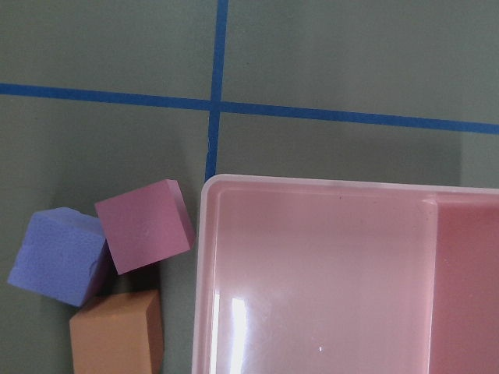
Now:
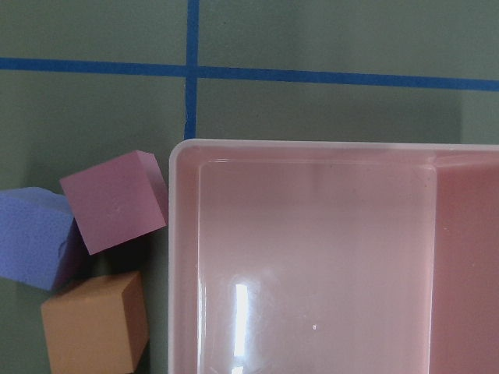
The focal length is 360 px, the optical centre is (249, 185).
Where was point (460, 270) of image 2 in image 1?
[458, 300]
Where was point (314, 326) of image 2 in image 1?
[320, 348]
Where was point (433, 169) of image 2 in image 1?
[434, 203]
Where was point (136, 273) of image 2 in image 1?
[155, 292]
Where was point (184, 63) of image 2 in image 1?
[209, 98]
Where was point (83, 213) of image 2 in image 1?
[114, 235]
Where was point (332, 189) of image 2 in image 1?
[341, 219]
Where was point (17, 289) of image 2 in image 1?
[41, 303]
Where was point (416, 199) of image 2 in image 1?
[418, 230]
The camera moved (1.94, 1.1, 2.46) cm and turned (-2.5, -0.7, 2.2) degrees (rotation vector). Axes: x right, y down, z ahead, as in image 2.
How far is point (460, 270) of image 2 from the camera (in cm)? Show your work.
Match in image 1: (458, 300)
Lens distortion: small
With the camera's turn undone = (458, 300) rotated by (2.5, 0.7, -2.2) degrees = (465, 276)
Disparity in y = 276 - 270 = 6 px, too small to triangulate
Estimated depth: about 31.1 cm
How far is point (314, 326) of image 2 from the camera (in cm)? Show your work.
Match in image 1: (320, 348)
Lens distortion: small
With the camera's turn undone = (320, 348) rotated by (2.5, 0.7, -2.2) degrees = (329, 327)
Disparity in x = 329 - 314 = 15 px
Pixels from centre = 329 - 249 = 80 px
Depth = (focal length * move right - pixels from centre * move ahead) / disparity = (360 * 1.94 - 80 * 2.46) / 15 = (698.4 - 196.8) / 15 = 501.6 / 15 = 33.4 cm
